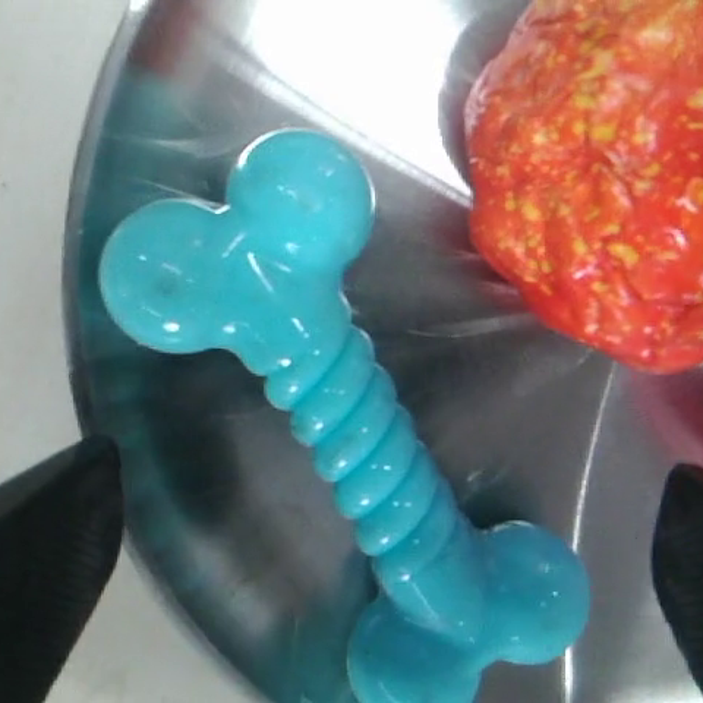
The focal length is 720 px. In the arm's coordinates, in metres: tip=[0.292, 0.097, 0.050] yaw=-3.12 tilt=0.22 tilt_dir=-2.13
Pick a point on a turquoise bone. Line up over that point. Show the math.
Turquoise bone: pixel (352, 418)
Spot straight below the gripper: (362, 452)
Gap right in the picture ≈ -0.003 m
Gap up in the picture ≈ 0.007 m
Picture right, in the arm's axes = (cos(yaw), sin(yaw)) = (cos(-3.12), sin(-3.12)) = (-1.000, -0.022)
Picture up, in the arm's axes = (-sin(yaw), cos(yaw)) = (0.022, -1.000)
Move = gap right × picture right + gap up × picture up = -0.003 × (-1.000, -0.022) + 0.007 × (0.022, -1.000) = (0.003, -0.007) m
New position = tip + move = (0.292, 0.097) + (0.003, -0.007) = (0.295, 0.090) m
Length of the move = √(0.003² + (-0.007)²) = 0.008 m
Lined up before moving (within 0.02 m)? 0.008 < 0.02, so yes
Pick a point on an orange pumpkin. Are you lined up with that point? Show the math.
Orange pumpkin: pixel (643, 192)
Spot straight below the gripper: (362, 452)
Gap right in the picture ≈ 0.044 m
Gap up in the picture ≈ 0.055 m
Picture right, in the arm's axes = (cos(yaw), sin(yaw)) = (cos(-3.12), sin(-3.12)) = (-1.000, -0.022)
Picture up, in the arm's axes = (-sin(yaw), cos(yaw)) = (0.022, -1.000)
Move = gap right × picture right + gap up × picture up = 0.044 × (-1.000, -0.022) + 0.055 × (0.022, -1.000) = (-0.043, -0.056) m
New position = tip + move = (0.292, 0.097) + (-0.043, -0.056) = (0.249, 0.041) m
Length of the move = √((-0.043)² + (-0.056)²) = 0.071 m
Lined up (within 0.02 m)? 0.071 ≥ 0.02, so no
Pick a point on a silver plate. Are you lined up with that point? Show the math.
Silver plate: pixel (541, 425)
Spot straight below the gripper: (362, 452)
Gap right in the picture ≈ 0.048 m
Gap up in the picture ≈ -0.003 m
Picture right, in the arm's axes = (cos(yaw), sin(yaw)) = (cos(-3.12), sin(-3.12)) = (-1.000, -0.022)
Picture up, in the arm's axes = (-sin(yaw), cos(yaw)) = (0.022, -1.000)
Move = gap right × picture right + gap up × picture up = 0.048 × (-1.000, -0.022) + (-0.003) × (0.022, -1.000) = (-0.048, 0.002) m
New position = tip + move = (0.292, 0.097) + (-0.048, 0.002) = (0.244, 0.099) m
Length of the move = √((-0.048)² + 0.002²) = 0.048 m
Lined up (within 0.02 m)? 0.048 ≥ 0.02, so no
